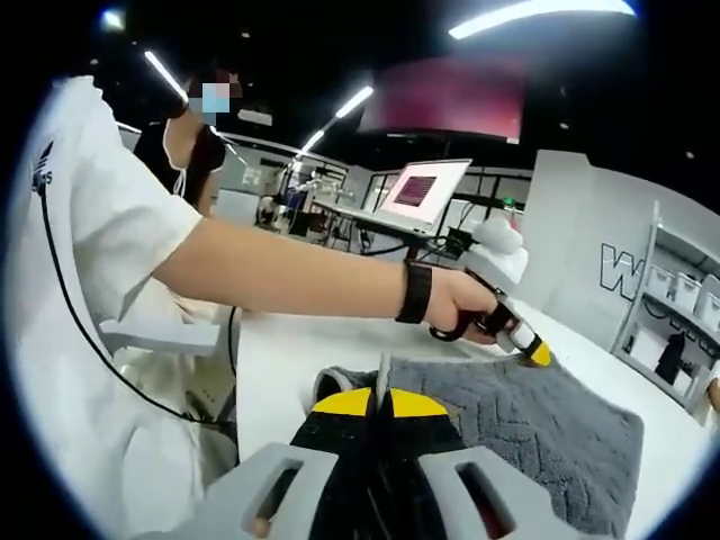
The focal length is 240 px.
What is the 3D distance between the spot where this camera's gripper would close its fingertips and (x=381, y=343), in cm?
11.8

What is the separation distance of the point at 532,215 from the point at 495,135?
7.997 feet

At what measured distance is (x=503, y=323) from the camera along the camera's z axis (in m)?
0.23

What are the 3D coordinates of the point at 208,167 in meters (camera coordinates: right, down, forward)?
(-0.581, -0.406, 0.630)

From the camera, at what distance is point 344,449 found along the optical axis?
61 millimetres

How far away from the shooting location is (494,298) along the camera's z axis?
0.23 metres

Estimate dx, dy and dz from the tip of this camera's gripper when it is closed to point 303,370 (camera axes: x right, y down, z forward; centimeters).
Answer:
(-6.4, 1.4, 4.1)

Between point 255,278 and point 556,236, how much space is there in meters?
2.88

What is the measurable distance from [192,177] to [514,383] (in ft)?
3.16

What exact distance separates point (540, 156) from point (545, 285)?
1624 millimetres

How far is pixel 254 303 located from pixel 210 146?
76.4 centimetres

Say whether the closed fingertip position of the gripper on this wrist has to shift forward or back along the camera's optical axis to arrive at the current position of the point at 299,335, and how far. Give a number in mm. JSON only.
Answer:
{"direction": "forward", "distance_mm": 85}

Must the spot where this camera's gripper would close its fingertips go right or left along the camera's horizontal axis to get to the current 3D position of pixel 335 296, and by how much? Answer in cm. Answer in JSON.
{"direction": "left", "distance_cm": 4.3}

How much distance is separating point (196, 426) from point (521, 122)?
0.85 m

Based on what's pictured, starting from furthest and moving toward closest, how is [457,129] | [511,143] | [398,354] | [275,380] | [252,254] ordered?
1. [457,129]
2. [511,143]
3. [398,354]
4. [252,254]
5. [275,380]

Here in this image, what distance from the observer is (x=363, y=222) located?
533mm

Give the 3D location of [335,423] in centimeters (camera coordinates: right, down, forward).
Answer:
(-1.3, 5.3, 7.6)

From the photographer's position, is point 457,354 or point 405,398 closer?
point 405,398

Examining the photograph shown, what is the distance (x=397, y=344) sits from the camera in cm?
25.3

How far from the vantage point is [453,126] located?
526 mm

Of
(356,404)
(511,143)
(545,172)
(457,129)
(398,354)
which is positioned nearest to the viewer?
(356,404)

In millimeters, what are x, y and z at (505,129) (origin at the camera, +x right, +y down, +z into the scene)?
(335, -376, 434)

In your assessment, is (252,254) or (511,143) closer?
(252,254)

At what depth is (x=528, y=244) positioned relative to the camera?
90.32 inches

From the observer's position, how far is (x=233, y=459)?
19.7cm

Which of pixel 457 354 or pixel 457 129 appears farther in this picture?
pixel 457 129

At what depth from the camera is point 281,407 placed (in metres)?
0.13
